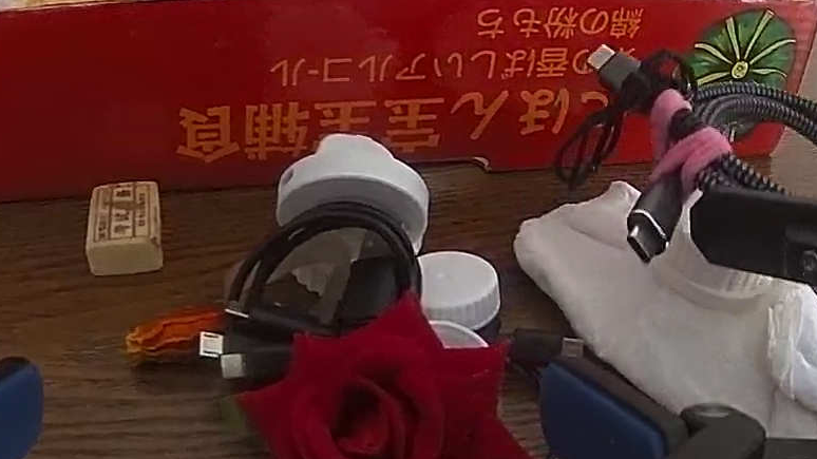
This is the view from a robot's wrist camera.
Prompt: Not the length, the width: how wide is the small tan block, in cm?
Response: 2.2 cm

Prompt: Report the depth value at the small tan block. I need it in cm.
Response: 23.3 cm

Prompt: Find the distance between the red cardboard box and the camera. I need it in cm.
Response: 23.7 cm

